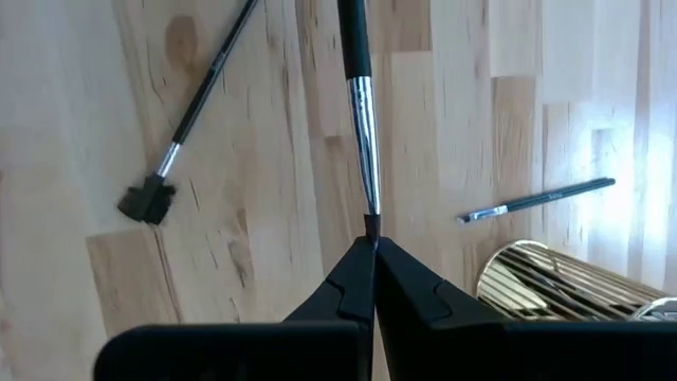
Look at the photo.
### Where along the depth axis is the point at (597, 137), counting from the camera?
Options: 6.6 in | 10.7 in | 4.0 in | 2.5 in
10.7 in

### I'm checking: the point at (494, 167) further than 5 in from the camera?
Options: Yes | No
Yes

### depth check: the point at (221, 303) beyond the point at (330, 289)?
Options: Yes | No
Yes

